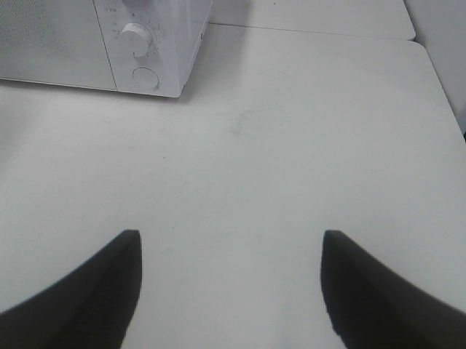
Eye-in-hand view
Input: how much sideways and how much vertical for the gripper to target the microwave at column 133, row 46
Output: Left by 11.4 cm; up by 4.3 cm
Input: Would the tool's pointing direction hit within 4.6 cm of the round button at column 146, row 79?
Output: No
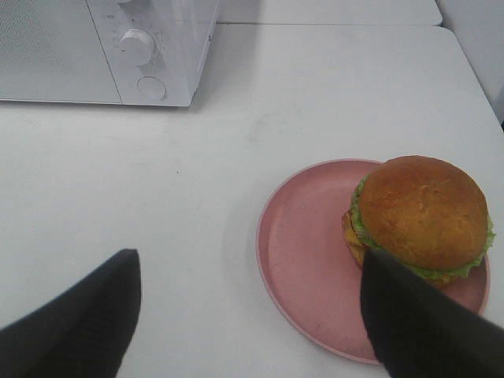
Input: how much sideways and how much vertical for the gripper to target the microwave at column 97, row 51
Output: Left by 17.5 cm; up by 4.0 cm
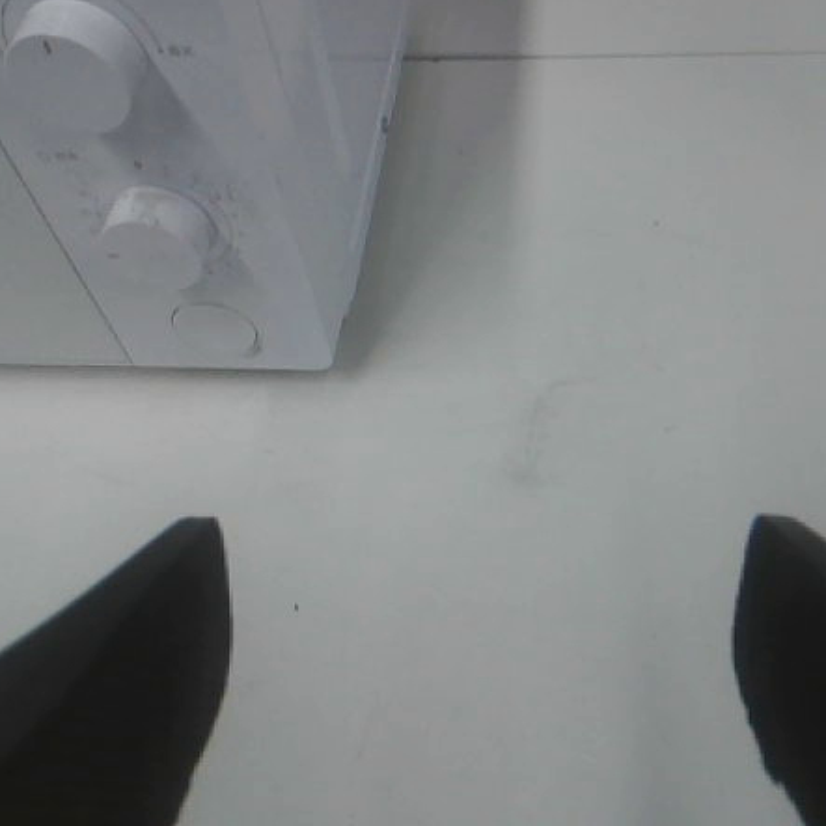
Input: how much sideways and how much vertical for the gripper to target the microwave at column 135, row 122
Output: Left by 10.8 cm; up by 3.0 cm
